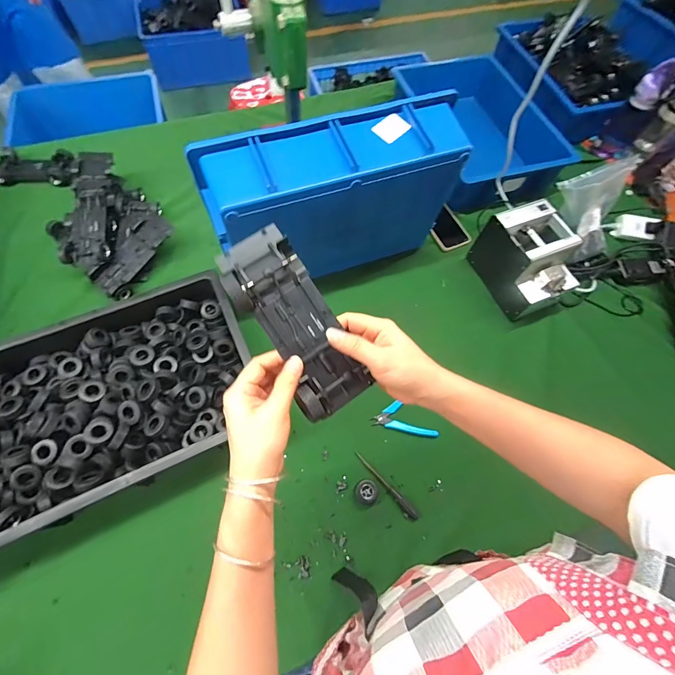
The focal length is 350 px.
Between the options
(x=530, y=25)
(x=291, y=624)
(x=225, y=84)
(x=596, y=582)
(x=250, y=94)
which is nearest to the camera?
(x=596, y=582)

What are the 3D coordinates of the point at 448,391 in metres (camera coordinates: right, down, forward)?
(0.106, 0.051, 0.336)

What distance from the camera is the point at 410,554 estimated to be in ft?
1.871

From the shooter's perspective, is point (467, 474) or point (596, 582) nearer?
point (596, 582)

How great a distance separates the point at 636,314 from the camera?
0.793 m

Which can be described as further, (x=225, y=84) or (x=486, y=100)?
(x=225, y=84)

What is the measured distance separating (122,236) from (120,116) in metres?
0.922

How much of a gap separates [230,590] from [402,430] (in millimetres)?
401

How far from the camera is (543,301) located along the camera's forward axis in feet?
2.305

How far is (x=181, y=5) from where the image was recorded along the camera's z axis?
1988 mm

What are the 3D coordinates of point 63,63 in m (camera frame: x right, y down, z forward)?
(-1.158, -1.159, 1.385)

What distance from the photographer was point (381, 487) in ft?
1.970

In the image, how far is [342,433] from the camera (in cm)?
63.4

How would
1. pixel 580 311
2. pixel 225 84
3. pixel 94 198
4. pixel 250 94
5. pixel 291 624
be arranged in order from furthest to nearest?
pixel 225 84, pixel 250 94, pixel 580 311, pixel 94 198, pixel 291 624

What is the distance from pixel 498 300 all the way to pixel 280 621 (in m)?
0.707

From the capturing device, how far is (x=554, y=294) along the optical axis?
0.699 meters

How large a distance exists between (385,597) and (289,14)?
2.673ft

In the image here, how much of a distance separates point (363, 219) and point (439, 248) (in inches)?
10.82

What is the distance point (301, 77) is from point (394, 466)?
2.298 ft

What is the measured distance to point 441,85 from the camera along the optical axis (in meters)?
1.135

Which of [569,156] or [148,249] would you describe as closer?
[148,249]

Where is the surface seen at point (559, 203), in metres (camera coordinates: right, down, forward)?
(0.476, -0.289, 0.742)

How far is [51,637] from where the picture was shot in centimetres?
49.8
